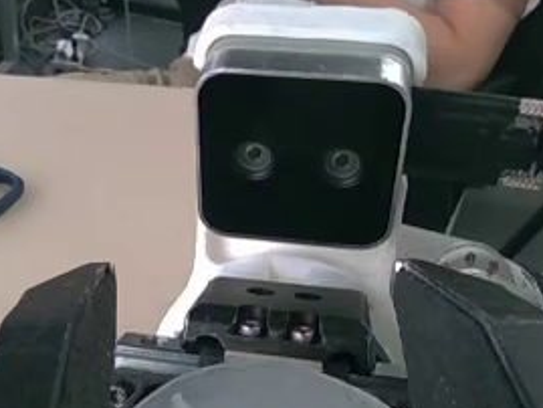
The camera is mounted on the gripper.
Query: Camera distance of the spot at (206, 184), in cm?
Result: 16.4 centimeters
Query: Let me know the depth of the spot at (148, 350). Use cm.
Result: 15.4 centimeters
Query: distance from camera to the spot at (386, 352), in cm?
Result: 17.6 centimeters
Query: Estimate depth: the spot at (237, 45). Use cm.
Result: 15.4 centimeters
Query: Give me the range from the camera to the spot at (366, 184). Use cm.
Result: 16.1 centimeters
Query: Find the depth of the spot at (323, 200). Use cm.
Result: 16.4 centimeters
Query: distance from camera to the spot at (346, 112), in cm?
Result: 15.2 centimeters
